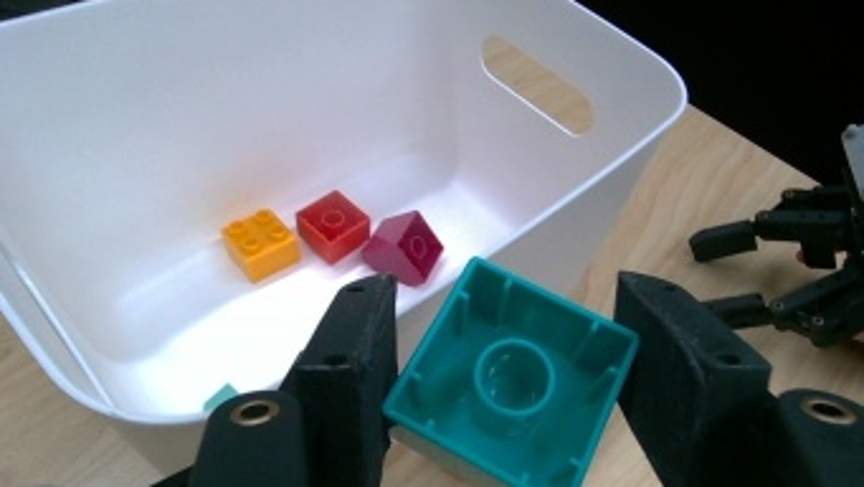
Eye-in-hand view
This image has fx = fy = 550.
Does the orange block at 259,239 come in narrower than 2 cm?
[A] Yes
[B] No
[B] No
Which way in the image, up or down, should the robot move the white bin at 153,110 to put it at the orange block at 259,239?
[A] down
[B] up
[A] down
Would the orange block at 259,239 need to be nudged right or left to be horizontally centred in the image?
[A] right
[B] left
[A] right
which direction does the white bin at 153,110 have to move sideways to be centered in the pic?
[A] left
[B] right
[B] right
